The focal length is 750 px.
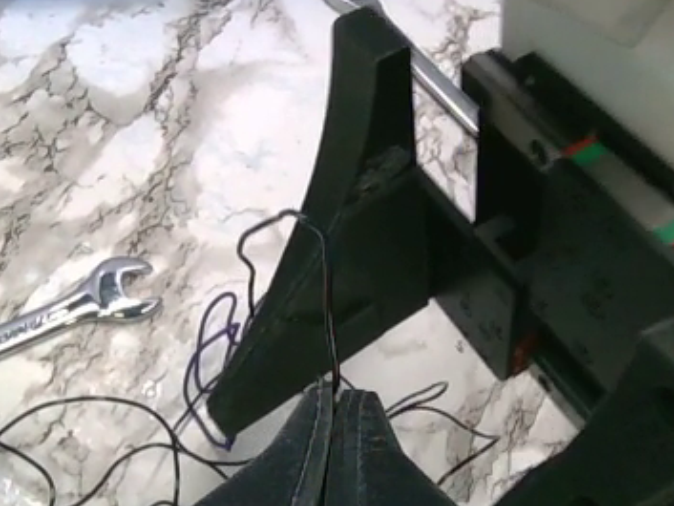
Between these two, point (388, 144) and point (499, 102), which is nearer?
point (499, 102)

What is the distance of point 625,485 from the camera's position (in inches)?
4.96

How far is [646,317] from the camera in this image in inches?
5.30

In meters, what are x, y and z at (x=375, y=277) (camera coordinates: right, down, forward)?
(0.011, 0.007, 0.213)

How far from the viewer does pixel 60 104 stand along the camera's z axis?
361mm

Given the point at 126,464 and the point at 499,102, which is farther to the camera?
the point at 126,464

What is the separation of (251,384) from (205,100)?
8.68 inches

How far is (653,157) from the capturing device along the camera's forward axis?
0.136 meters

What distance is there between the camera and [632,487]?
12.5cm

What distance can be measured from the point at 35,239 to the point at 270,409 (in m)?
0.148

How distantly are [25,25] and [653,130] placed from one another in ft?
1.089

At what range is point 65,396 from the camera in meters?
0.289

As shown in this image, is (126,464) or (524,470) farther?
(524,470)

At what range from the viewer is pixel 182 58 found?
0.407m

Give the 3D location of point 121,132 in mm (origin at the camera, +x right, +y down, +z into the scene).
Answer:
(-102, -56, 366)

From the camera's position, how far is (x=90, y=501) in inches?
10.68
